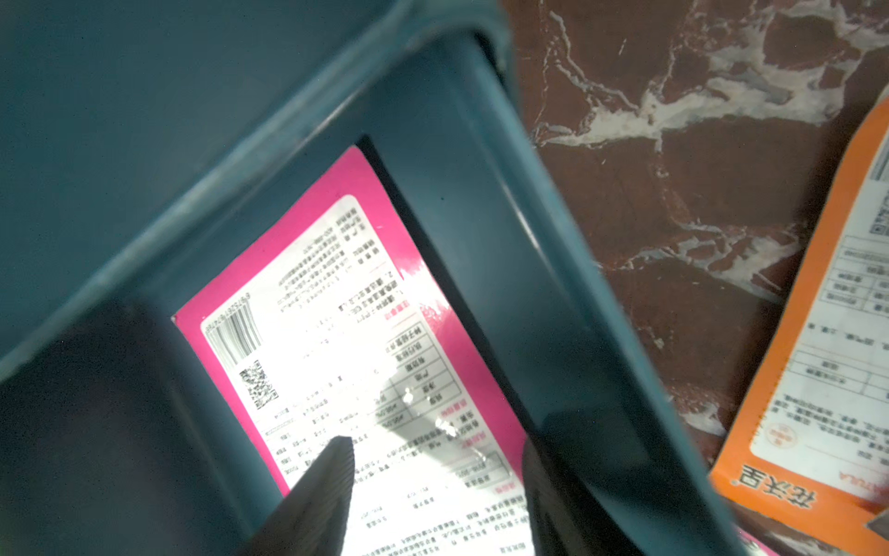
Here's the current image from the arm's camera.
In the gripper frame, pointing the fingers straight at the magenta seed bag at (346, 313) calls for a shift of 3.3 cm left and 2.7 cm up.
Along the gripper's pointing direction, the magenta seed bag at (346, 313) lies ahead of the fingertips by 2.9 cm.
